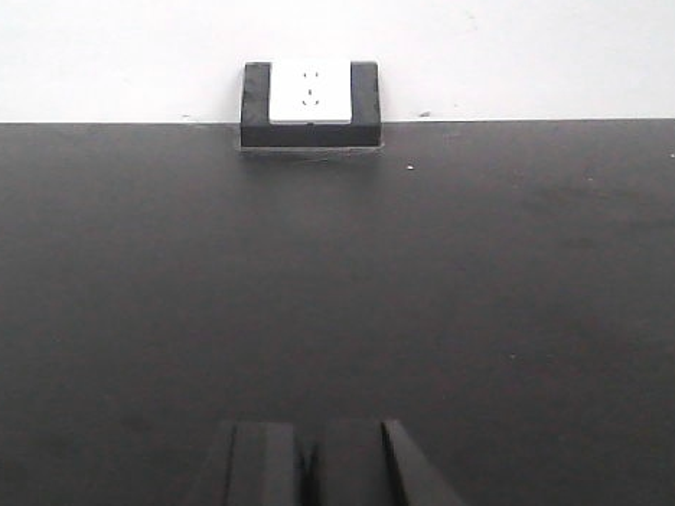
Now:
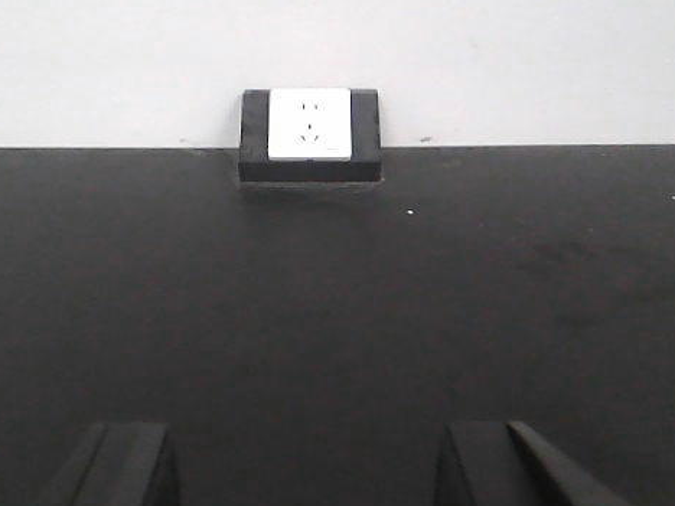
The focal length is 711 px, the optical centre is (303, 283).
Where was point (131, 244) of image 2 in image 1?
[132, 191]
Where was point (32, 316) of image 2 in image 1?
[30, 243]
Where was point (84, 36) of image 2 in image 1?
[91, 9]
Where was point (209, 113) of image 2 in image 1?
[210, 87]
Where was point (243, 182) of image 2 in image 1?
[244, 147]
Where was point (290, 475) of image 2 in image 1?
[290, 360]
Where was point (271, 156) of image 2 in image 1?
[273, 120]
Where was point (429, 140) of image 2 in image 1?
[428, 115]
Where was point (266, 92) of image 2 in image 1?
[267, 64]
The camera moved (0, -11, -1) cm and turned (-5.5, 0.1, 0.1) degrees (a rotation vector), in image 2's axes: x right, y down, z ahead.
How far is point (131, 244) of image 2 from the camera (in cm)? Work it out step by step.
Match in image 1: (132, 191)
Lens distortion: small
Corrected for the turn = (132, 191) rotated by (5.5, -0.1, -0.1) degrees = (127, 121)
Parallax in y = 121 - 244 = -123 px
Pixels from centre = 121 - 283 = -162 px
Depth = (focal length · move down - pixels from centre · move ahead) / parallax = (711 · (-11) - (-162) · (-1)) / (-123) = (-7821 - 162) / (-123) = -7983 / (-123) = 64.9 cm
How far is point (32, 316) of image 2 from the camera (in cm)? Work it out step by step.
Match in image 1: (30, 243)
Lens distortion: small
Corrected for the turn = (30, 243) rotated by (5.5, -0.1, -0.1) degrees = (26, 174)
Parallax in y = 174 - 316 = -142 px
Pixels from centre = 174 - 283 = -109 px
Depth = (focal length · move down - pixels from centre · move ahead) / parallax = (711 · (-11) - (-109) · (-1)) / (-142) = (-7821 - 109) / (-142) = -7930 / (-142) = 55.8 cm
